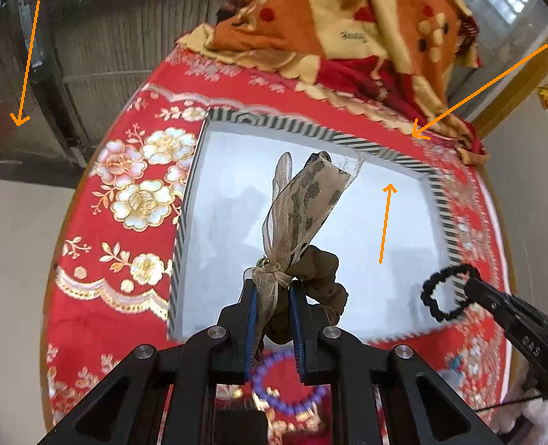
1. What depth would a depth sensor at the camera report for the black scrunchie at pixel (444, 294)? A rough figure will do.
25 centimetres
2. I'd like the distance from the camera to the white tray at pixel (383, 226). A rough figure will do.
27 centimetres
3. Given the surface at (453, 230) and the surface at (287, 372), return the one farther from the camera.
The surface at (453, 230)
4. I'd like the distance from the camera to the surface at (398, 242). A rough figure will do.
26 centimetres
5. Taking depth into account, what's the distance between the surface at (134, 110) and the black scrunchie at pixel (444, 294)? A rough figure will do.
47 centimetres
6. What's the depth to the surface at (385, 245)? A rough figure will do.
26 centimetres
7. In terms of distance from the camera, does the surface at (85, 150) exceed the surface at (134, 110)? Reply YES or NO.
YES
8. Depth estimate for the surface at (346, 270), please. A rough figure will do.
23 centimetres
